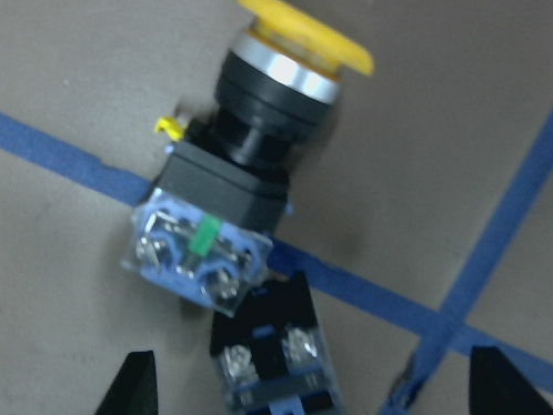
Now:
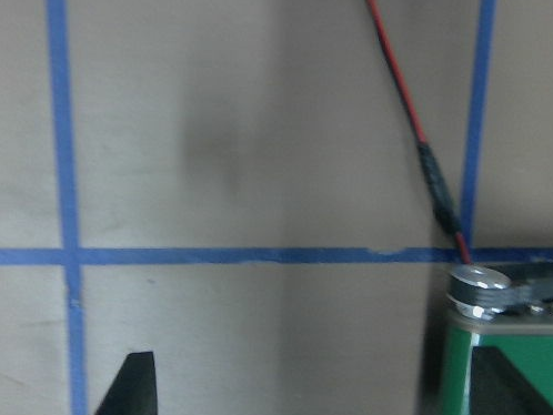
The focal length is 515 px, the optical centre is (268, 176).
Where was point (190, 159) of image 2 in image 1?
out of view
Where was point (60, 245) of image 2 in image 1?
[438, 308]
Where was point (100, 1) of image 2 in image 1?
out of view
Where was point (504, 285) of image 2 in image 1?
out of view
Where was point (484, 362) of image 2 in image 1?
on the gripper
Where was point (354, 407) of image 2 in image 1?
out of view
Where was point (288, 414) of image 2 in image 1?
out of view
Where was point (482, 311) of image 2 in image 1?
out of view
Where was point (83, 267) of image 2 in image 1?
[449, 355]
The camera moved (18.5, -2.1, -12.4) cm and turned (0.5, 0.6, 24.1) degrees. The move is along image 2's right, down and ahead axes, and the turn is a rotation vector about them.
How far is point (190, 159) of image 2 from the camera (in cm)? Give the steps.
Match in image 1: out of view, so can't triangulate
Depth by eye ≈ 29.4 cm
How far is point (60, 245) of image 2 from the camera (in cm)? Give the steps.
Match in image 1: (438, 308)
Lens distortion: small
Corrected for the turn = (438, 308) rotated by (-0.5, -0.6, -24.1) degrees = (472, 232)
Disparity in x = 472 - 60 = 412 px
Pixels from centre = 472 - 268 = 204 px
Depth = (focal length * move right - pixels from centre * move ahead) / disparity = (515 * 18.5 - 204 * (-12.4)) / 412 = (9527.5 - (-2529.6)) / 412 = 12057.1 / 412 = 29.3 cm
